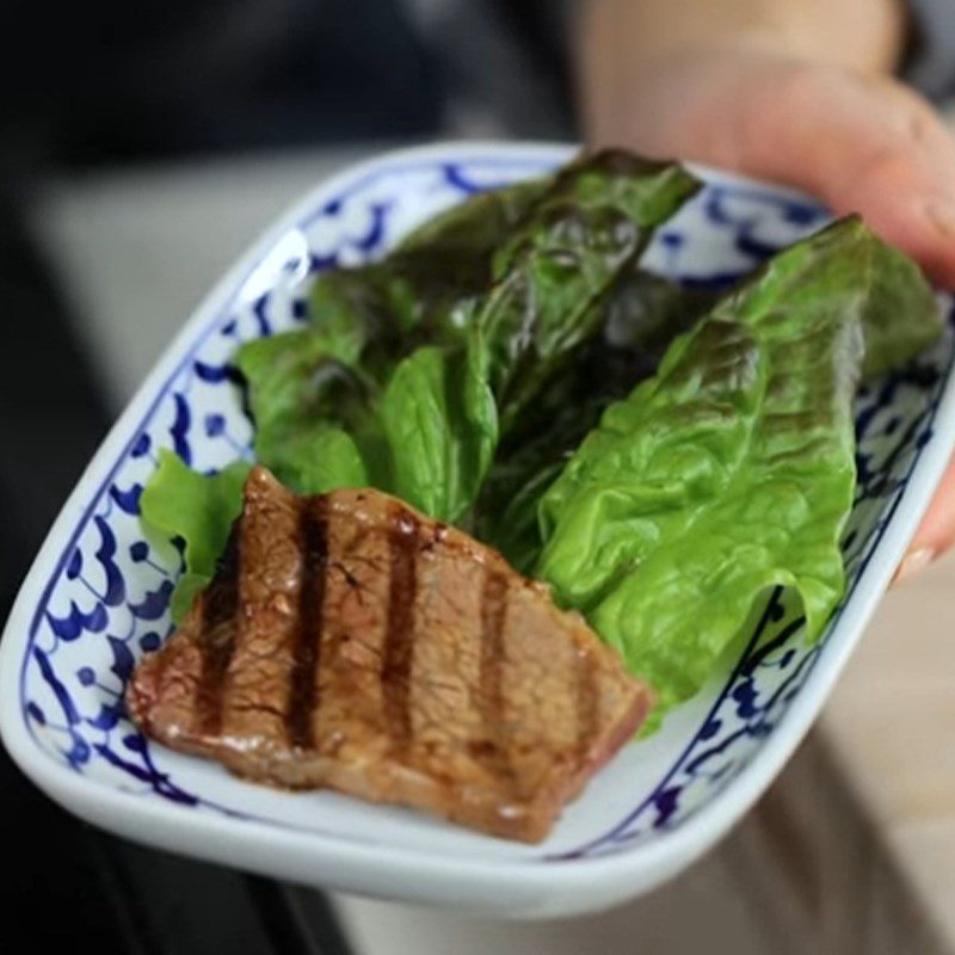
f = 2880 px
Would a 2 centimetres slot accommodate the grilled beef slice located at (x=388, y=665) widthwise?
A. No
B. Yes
A
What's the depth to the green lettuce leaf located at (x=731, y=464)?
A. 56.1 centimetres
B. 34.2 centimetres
A
